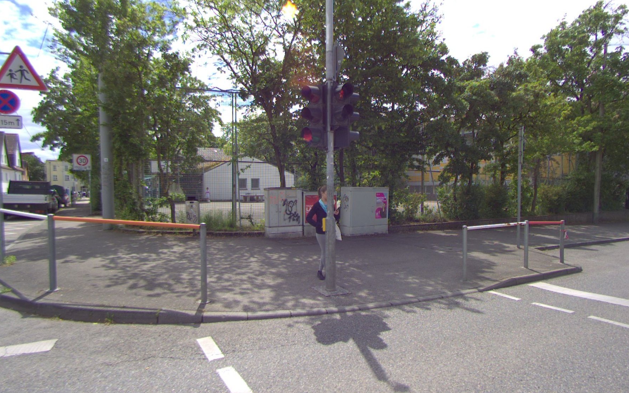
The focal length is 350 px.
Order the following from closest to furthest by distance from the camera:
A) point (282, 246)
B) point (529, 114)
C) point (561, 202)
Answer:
1. point (282, 246)
2. point (529, 114)
3. point (561, 202)

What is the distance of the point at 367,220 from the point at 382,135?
109 inches

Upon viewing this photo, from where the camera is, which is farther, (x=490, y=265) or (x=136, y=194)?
(x=136, y=194)

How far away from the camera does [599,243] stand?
38.2ft

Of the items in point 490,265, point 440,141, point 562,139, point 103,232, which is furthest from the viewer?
point 562,139

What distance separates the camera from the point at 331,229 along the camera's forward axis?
18.0 feet

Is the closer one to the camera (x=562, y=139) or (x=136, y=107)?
(x=136, y=107)

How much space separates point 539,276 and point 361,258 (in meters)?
3.33

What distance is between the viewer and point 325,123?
17.0 feet

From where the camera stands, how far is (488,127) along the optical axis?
615 inches

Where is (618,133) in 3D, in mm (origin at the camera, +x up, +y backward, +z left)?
(3781, -21863, -18962)

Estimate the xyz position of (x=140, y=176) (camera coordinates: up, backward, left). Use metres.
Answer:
(0.56, -10.25, 5.16)

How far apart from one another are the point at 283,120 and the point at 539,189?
1691cm

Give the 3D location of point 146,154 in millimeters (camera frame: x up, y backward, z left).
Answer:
(1213, -10510, 5113)

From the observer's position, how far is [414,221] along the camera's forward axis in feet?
44.6

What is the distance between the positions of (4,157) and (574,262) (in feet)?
254

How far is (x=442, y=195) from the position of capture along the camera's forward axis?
1582 centimetres

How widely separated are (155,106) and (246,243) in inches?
166

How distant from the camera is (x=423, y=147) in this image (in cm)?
1298

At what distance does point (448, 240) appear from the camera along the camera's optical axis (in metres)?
10.2

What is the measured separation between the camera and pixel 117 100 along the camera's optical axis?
31.1ft

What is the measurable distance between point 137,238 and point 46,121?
1976 centimetres

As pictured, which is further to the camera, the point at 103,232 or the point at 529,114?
the point at 529,114
